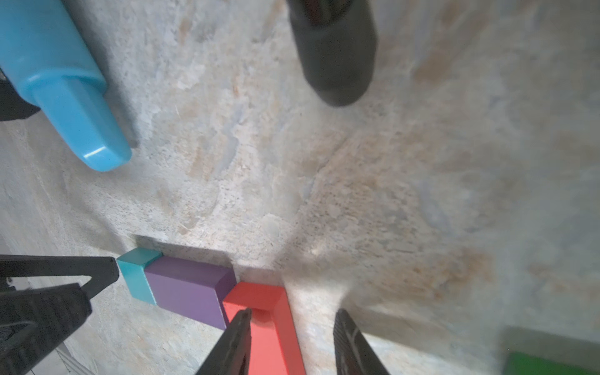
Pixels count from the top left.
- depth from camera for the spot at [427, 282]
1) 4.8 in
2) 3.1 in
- 2) 3.1 in
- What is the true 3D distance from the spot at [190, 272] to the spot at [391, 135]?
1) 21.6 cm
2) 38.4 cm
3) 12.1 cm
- 3) 12.1 cm
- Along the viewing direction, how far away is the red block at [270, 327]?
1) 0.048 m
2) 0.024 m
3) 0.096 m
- 3) 0.096 m
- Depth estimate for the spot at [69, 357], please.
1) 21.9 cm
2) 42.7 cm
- 2) 42.7 cm
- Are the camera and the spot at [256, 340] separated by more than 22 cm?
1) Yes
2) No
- 2) No
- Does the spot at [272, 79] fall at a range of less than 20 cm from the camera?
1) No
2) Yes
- 2) Yes
